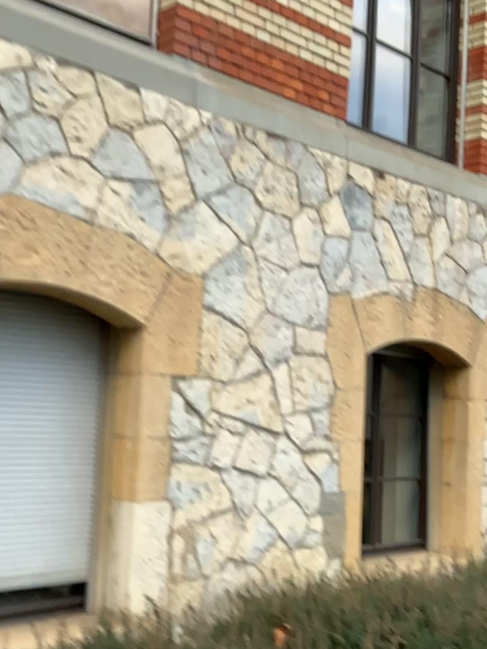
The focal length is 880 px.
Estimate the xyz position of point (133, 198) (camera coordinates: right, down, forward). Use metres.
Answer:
(-0.60, -0.69, 4.79)

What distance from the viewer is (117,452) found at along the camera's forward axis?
4.85 m

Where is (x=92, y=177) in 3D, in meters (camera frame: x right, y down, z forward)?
(-0.79, -0.77, 4.59)

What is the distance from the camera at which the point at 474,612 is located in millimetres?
3702

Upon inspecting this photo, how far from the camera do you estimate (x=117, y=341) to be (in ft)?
16.2

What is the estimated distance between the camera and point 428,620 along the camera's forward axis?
3.61 m

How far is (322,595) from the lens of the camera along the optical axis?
4.08m

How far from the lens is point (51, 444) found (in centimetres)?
480

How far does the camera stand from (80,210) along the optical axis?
453cm

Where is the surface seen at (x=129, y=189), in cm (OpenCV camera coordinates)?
(-62, -73, 476)

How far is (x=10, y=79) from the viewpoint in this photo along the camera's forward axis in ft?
14.0

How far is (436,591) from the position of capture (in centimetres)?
406
